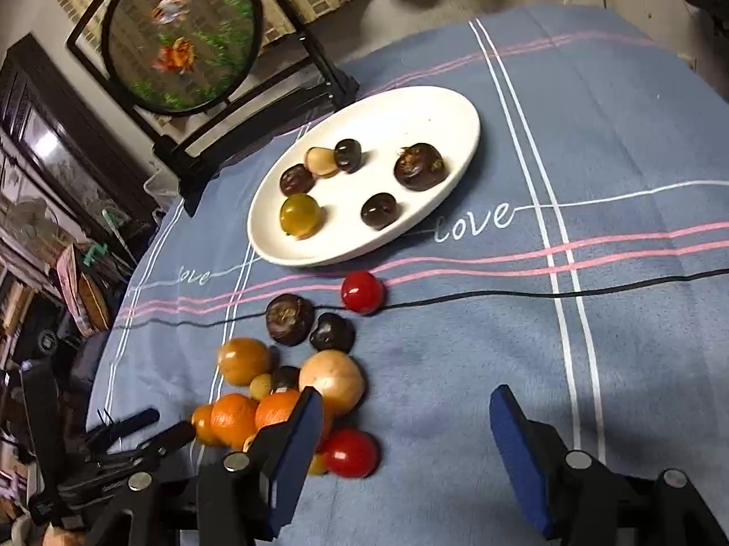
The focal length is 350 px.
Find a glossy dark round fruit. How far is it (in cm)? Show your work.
Pixel: (291, 314)
Opposite edges: (280, 343), (296, 295)
Apparent size = √((296 - 280)² + (343 - 295)²) = 51 px
True size ≈ 4.0 cm
Depth = focal length · true size / apparent size = 350 · 4.0 / 51 = 27.5 cm
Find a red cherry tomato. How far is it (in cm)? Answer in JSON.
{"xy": [351, 452], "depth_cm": 18.4}
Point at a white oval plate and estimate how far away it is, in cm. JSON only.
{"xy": [389, 122], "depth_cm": 36.8}
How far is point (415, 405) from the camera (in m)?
0.21
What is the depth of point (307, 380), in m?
0.21
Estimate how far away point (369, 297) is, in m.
0.24
